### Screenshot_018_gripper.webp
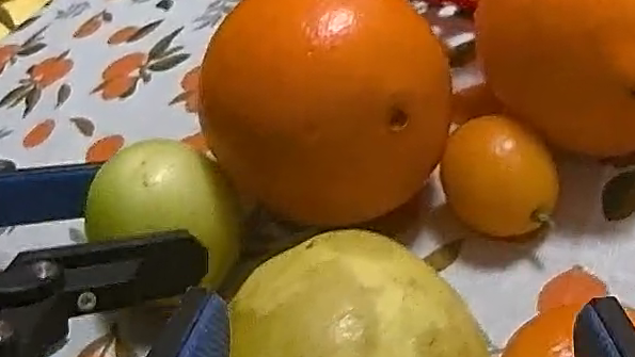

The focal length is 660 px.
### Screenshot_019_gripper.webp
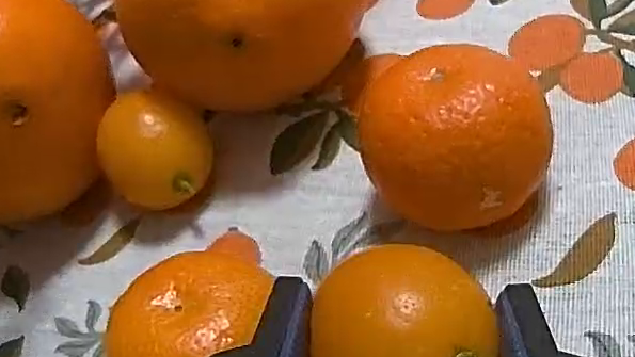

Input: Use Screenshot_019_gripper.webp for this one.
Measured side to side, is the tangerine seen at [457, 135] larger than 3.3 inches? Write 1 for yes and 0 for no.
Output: 0
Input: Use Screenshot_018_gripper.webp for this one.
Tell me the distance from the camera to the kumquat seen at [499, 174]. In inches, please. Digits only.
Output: 7
